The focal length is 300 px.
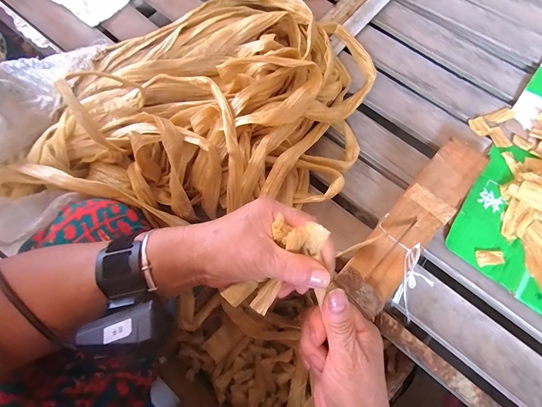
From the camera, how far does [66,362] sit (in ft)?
1.00

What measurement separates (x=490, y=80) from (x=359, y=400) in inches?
19.66

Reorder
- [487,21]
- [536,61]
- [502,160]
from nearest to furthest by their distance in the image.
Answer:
[502,160]
[536,61]
[487,21]

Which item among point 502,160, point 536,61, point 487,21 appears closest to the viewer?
point 502,160

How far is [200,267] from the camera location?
0.24 meters

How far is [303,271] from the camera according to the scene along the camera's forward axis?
0.730 feet

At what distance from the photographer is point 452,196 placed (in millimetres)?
355

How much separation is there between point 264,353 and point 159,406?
328 millimetres

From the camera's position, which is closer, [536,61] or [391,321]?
[391,321]

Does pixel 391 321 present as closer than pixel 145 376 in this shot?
Yes

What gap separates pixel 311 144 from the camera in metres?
0.39

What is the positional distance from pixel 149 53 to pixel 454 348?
555 millimetres

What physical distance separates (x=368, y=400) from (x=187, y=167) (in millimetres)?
311

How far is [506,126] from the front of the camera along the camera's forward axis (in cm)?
40.9

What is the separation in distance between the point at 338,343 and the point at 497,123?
405 mm

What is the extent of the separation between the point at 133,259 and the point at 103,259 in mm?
25

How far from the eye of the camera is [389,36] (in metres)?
0.49

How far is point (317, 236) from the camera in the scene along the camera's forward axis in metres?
0.22

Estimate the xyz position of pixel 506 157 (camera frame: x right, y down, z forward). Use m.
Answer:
(0.326, -0.063, 0.386)

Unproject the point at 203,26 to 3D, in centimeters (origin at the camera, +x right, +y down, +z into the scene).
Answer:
(-9.8, -26.4, 45.0)

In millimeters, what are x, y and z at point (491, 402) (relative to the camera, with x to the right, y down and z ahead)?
(244, 218, 310)

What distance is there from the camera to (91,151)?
389 mm

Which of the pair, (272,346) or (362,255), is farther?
(272,346)
